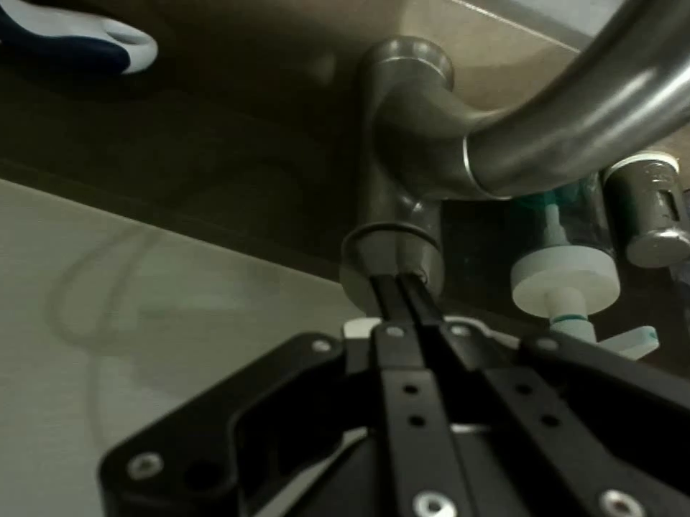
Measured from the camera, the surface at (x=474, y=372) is 11.1 cm away.
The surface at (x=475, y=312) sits 38.4 cm from the camera.
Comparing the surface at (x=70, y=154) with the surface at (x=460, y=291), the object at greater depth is the surface at (x=460, y=291).
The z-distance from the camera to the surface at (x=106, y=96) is 34.6 cm.
